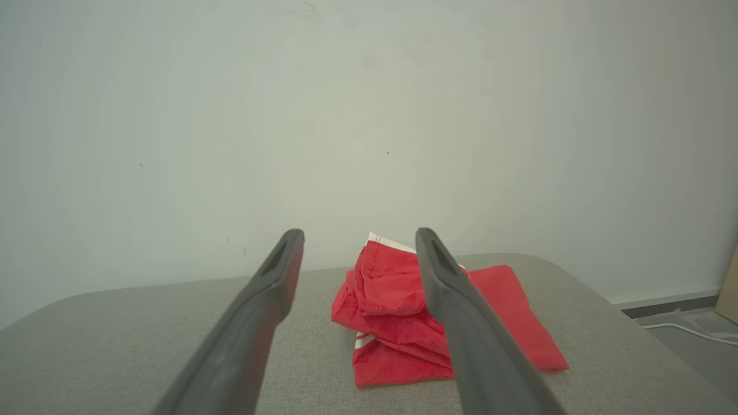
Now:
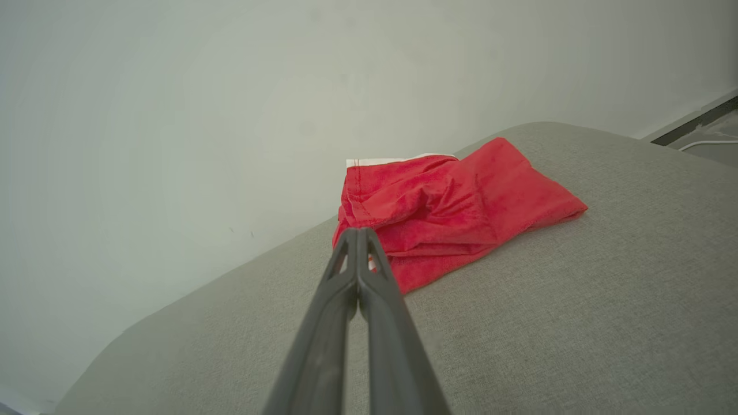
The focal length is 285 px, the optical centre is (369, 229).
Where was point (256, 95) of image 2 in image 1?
[308, 142]
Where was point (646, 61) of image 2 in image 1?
[645, 240]
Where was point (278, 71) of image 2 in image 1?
[337, 130]
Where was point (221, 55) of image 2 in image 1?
[294, 99]
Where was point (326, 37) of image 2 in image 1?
[387, 120]
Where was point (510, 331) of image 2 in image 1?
out of view
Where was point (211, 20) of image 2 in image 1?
[299, 69]
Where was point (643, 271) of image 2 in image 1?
out of view
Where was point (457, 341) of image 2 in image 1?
out of view
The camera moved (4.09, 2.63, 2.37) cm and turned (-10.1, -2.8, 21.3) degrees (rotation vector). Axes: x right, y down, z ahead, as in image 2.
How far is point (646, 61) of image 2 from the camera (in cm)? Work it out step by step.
In image 1: (645, 240)
Lens distortion: too large to triangulate
Depth: about 53.7 cm
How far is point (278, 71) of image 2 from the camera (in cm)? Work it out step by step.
In image 1: (337, 130)
Lens distortion: small
Without the rotation = (337, 130) rotated by (10.1, 2.8, -21.3) degrees = (303, 89)
Shift in x = 303 - 278 = 25 px
Pixels from centre = 303 - 369 = -66 px
Depth = (focal length * move right - pixels from centre * move ahead) / shift = (285 * 4.09 - (-66) * 2.37) / 25 = (1165.65 - (-156.42)) / 25 = 1322.07 / 25 = 52.9 cm
